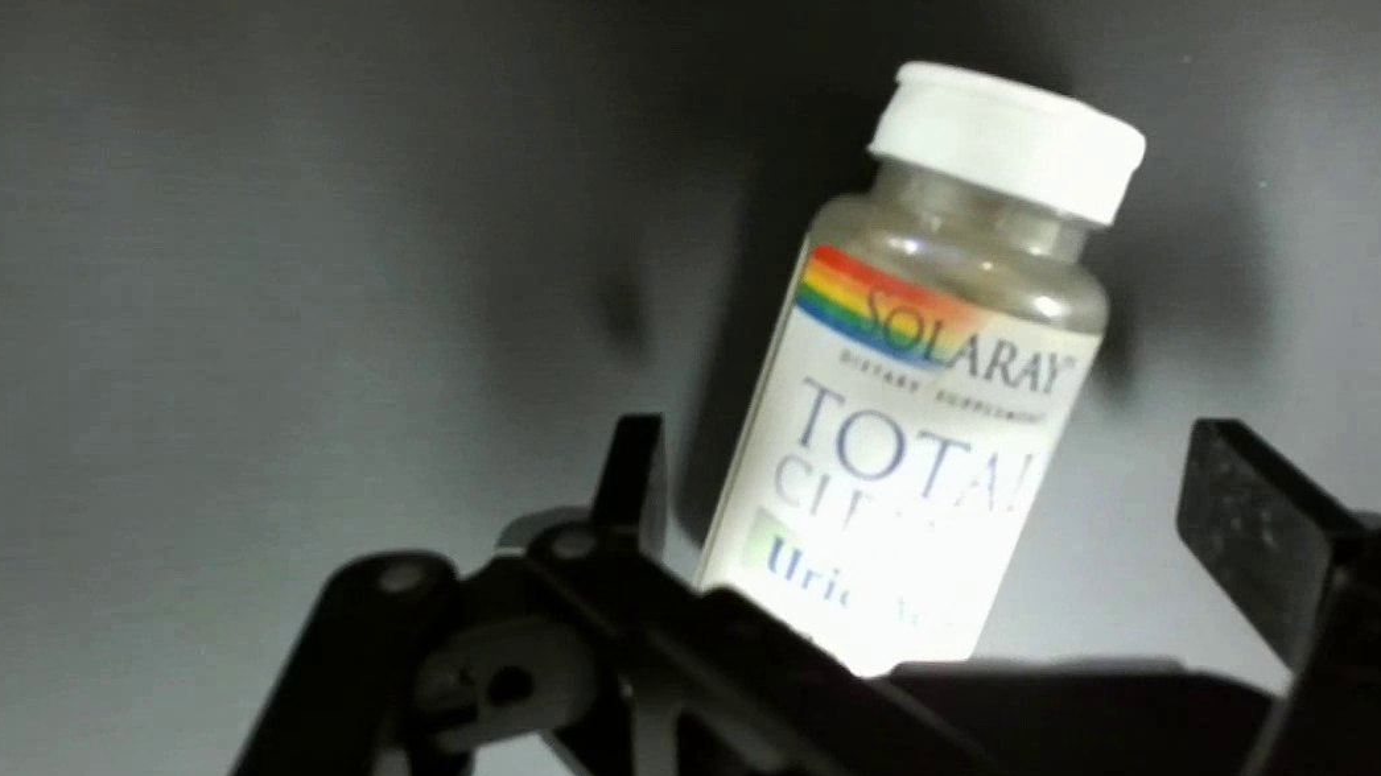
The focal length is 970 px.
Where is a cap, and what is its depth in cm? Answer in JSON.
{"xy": [982, 128], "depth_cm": 14.8}
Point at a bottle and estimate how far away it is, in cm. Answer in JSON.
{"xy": [947, 306], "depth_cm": 14.9}
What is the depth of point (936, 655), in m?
0.162
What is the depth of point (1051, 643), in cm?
20.6
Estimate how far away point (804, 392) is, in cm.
16.0
